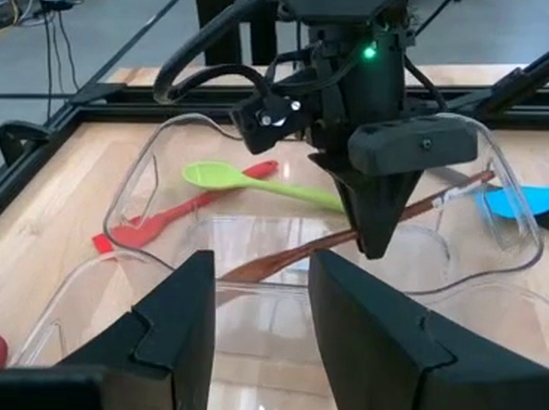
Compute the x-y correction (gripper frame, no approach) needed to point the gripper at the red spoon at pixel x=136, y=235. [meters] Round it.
0.08 meters left, 0.15 meters down.
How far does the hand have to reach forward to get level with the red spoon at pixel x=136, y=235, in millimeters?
317 millimeters.
